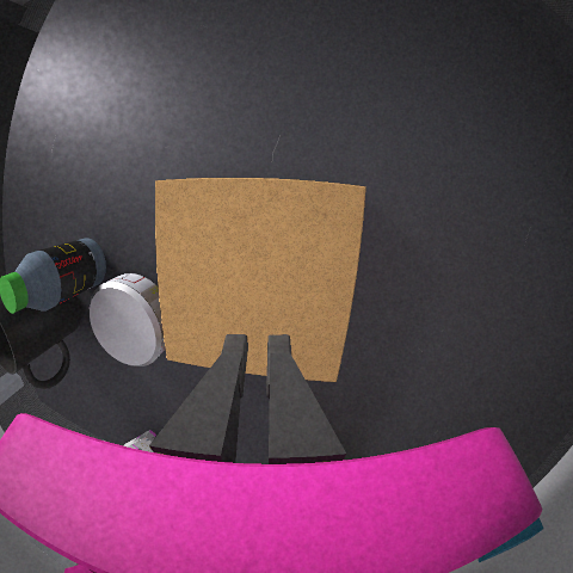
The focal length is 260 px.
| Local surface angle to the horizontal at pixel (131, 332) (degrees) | 0 |
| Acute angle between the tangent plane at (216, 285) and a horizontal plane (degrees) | 0 |
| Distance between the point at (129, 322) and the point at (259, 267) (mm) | 126 |
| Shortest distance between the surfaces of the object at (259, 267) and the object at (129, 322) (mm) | 6 |
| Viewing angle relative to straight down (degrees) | 18 |
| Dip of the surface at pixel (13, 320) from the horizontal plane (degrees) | 90 |
